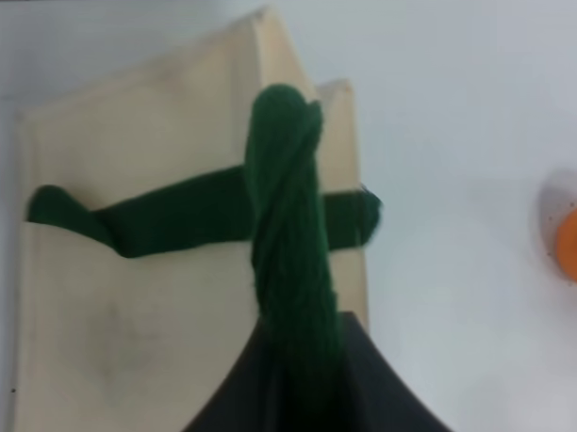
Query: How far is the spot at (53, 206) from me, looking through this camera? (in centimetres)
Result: 40.1 centimetres
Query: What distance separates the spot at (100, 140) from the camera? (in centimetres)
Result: 41.6 centimetres
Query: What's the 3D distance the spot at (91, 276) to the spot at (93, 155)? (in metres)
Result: 0.086 metres
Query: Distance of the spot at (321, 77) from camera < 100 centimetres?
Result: yes
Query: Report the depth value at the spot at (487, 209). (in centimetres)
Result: 51.2 centimetres
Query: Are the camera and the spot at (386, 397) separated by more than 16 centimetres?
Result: no
